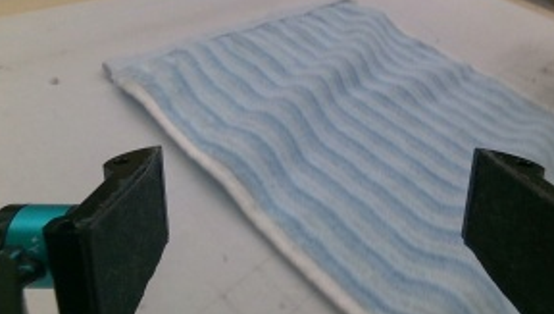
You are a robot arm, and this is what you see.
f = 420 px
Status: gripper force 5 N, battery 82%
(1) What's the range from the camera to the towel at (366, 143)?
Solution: 26.0 cm.
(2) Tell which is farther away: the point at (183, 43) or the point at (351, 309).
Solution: The point at (183, 43).
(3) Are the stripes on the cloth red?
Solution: No, they're blue.
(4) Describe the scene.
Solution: A light blue striped cloth with a pale edge lies slightly rumpled on a whitish surface. Two dark gripper fingers show at the left and right, with a shiny teal part beside the left one.
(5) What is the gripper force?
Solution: 5 N.
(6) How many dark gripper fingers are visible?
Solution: Two.
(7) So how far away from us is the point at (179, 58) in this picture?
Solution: 29.3 cm.
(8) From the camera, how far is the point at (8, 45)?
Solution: 27.1 cm.
